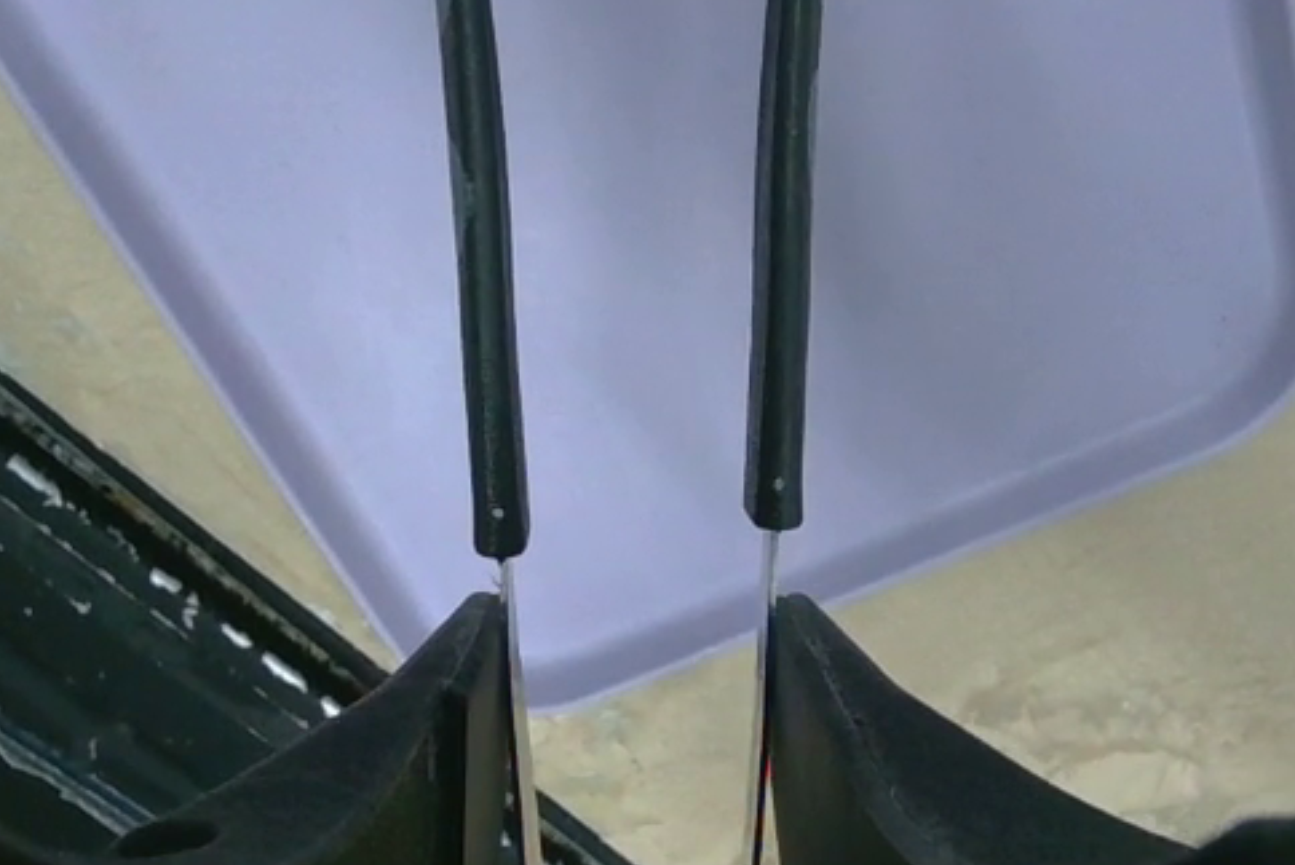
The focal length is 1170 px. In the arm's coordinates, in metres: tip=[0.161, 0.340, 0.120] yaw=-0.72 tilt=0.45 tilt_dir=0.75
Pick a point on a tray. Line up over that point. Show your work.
Tray: at (1076, 287)
Where the gripper would land: (620, 346)
Offset right in the picture ≈ 0.097 m
Offset up in the picture ≈ 0.012 m
Picture right, in the arm's axes = (cos(yaw), sin(yaw)) = (cos(-0.72), sin(-0.72)) = (0.752, -0.659)
Picture up, in the arm's axes = (-sin(yaw), cos(yaw)) = (0.659, 0.752)
Move = offset right * picture right + offset up * picture up = 0.097 * (0.752, -0.659) + 0.012 * (0.659, 0.752) = (0.081, -0.055) m
New position = tip + move = (0.161, 0.340) + (0.081, -0.055) = (0.242, 0.285) m
Distance to move = sqrt(0.081^2 + (-0.055)^2) = 0.098 m
Lined up already (within 0.02 m)? 0.098 >= 0.02, so no
